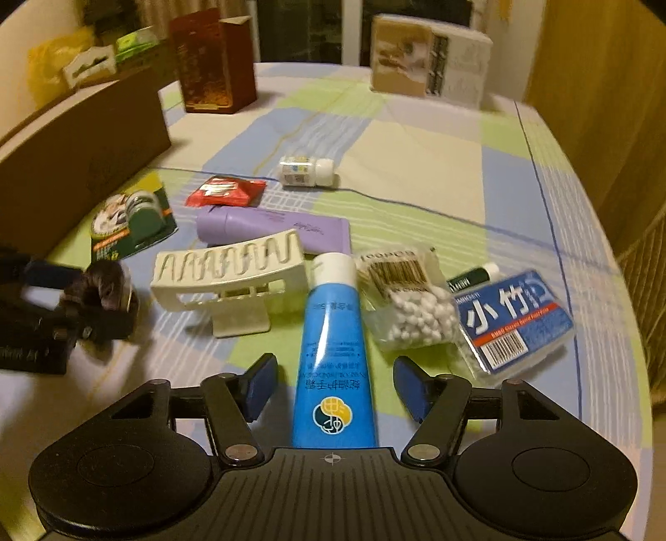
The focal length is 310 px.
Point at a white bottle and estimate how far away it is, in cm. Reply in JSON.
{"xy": [296, 169], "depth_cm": 25.4}
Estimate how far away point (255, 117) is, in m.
0.373
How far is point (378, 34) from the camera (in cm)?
35.0
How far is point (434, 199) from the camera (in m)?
0.259
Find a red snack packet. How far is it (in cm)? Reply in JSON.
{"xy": [218, 190], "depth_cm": 22.0}
